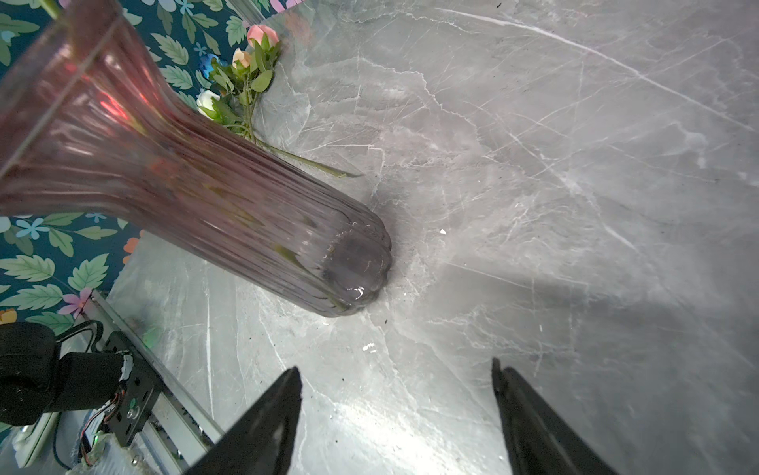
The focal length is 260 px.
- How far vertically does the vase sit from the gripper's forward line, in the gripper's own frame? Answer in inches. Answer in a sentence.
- To bring the jaws onto the vase vertically in the wrist view, the gripper should travel 2.8 in up.
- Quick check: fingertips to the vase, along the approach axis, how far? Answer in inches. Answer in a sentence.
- Along the gripper's pointing direction, the vase lies ahead of the fingertips by 1.4 in.
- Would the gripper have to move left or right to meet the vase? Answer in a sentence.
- In the photo, the vase is found to the left of the gripper.
